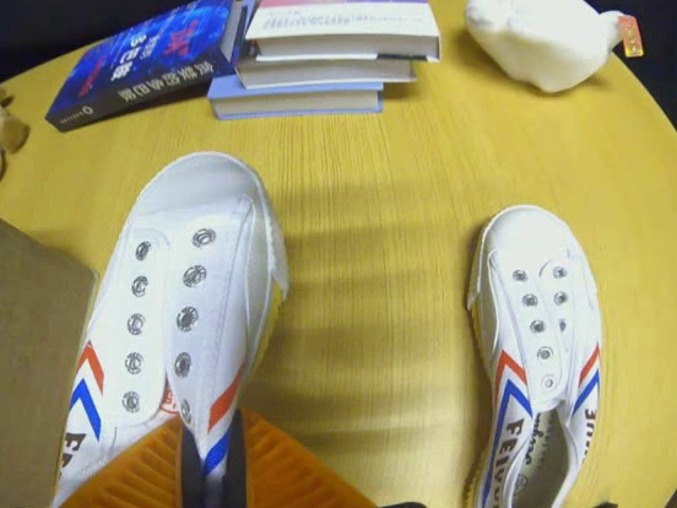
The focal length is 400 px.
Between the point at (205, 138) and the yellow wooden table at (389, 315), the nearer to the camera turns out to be the yellow wooden table at (389, 315).
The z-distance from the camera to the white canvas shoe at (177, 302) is 14 cm.
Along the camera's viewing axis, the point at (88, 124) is 41 cm out.
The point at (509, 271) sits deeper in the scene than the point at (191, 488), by 15 cm.
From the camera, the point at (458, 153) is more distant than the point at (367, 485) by 11 cm.
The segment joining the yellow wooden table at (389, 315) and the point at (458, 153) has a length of 17 cm.
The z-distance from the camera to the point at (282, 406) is 25 cm.
